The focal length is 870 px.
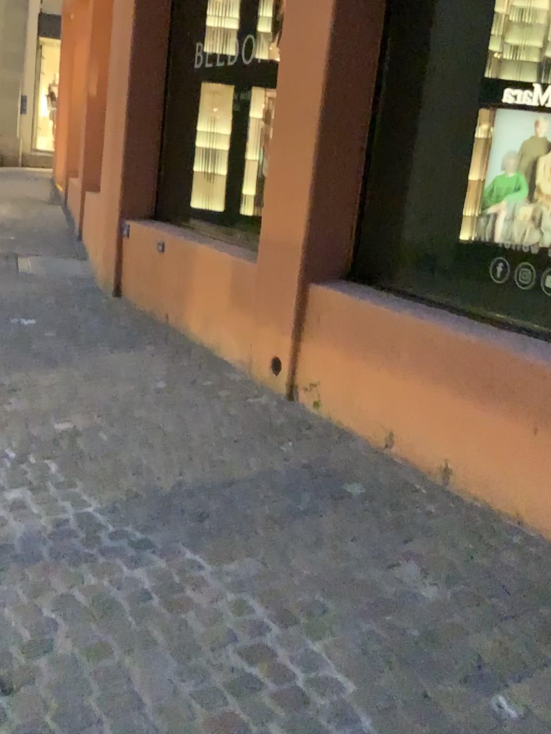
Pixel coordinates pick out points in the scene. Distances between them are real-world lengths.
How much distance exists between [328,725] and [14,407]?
2.62 meters

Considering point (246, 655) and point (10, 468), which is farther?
point (10, 468)

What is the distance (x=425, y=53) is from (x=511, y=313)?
4.58ft

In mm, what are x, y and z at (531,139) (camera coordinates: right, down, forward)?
(1056, -943, 3569)

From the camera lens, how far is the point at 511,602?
2.72 m

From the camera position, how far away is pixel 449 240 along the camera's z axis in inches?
159

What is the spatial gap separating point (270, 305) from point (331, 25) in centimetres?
151

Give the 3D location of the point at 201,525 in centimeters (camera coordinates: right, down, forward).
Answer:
(-26, 56, 312)

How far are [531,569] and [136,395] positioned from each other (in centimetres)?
231

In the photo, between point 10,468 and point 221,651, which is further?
point 10,468

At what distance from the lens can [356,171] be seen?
4546mm

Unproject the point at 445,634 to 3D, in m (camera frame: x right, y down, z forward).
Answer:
(0.48, 0.75, 2.52)

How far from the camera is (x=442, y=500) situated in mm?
3431

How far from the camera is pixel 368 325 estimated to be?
4112 mm

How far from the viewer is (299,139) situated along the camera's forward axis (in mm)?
4433

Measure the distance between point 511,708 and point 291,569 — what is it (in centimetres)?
82

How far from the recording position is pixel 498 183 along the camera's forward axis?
374 cm

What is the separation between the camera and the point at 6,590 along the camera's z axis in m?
2.59

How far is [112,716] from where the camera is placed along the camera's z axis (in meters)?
2.07

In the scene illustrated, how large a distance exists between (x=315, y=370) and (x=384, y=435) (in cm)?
65
